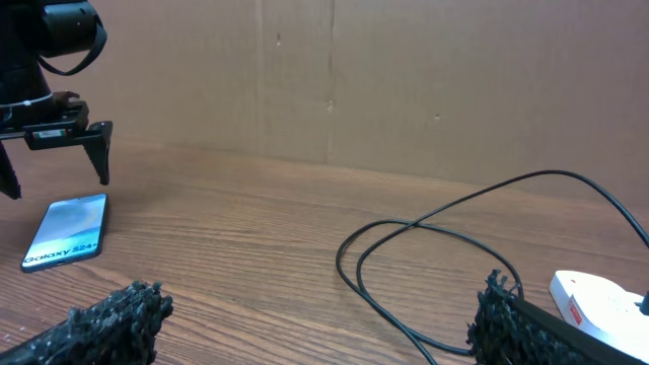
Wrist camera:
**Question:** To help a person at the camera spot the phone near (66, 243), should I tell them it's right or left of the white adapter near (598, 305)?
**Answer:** Left.

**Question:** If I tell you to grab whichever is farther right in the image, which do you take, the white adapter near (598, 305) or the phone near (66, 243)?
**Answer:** The white adapter.

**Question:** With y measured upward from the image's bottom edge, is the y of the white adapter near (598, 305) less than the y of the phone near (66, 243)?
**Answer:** Yes.

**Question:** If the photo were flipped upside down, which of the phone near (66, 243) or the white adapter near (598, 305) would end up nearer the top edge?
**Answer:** The white adapter.

